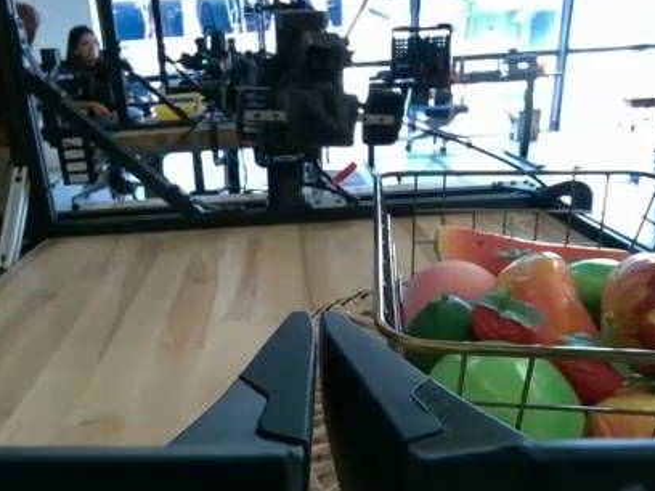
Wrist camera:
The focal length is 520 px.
- Is point (646, 61) more remote from the camera than point (156, 191)?
- yes
- Could you figure out which of point (585, 225) and point (642, 156) is farther away?
- point (642, 156)
- How much further from the lens than point (71, 414) is point (61, 337)?
- 3.6 inches
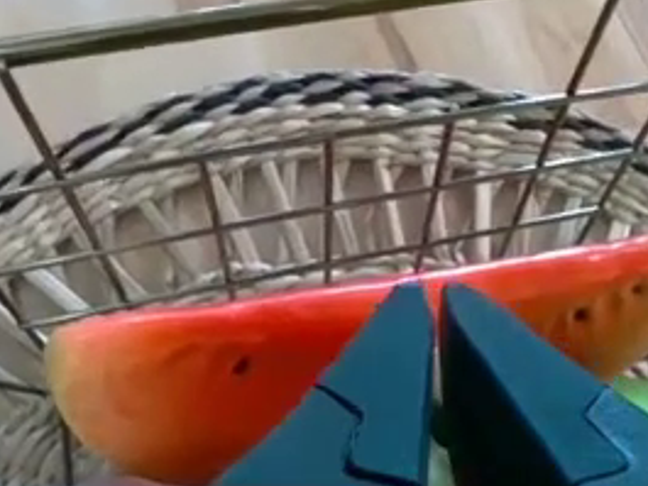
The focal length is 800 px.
- Is point (289, 272) more remote from the camera than point (431, 32)?
- no
- Could you figure out which of point (201, 74) and point (556, 448) is farther away?
- point (201, 74)
